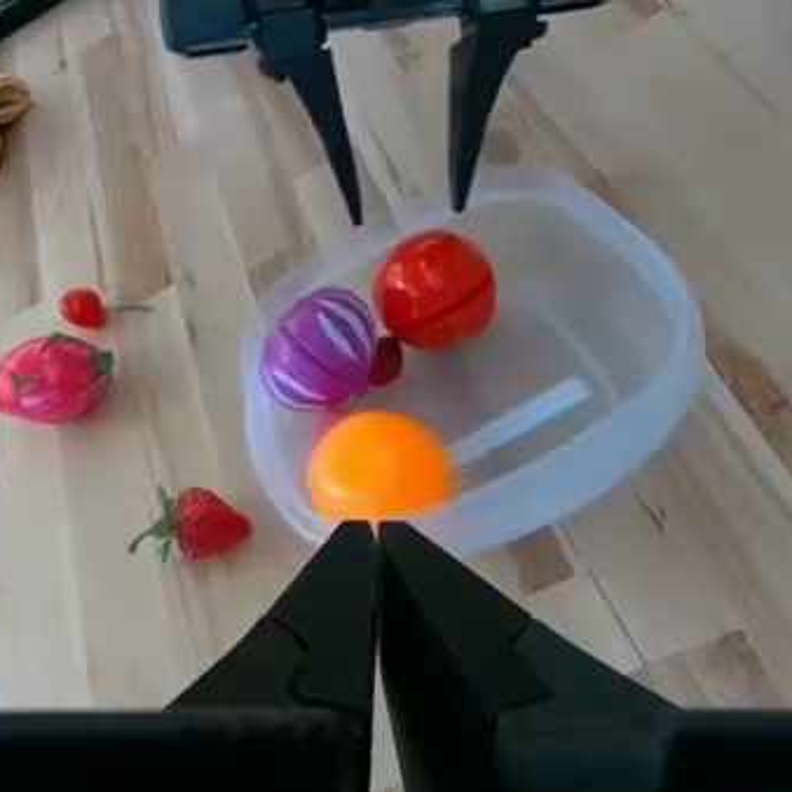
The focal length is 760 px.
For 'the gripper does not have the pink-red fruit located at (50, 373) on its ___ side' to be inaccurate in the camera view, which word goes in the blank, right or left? Left.
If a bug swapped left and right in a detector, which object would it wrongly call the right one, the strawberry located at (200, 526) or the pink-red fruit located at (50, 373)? The pink-red fruit.
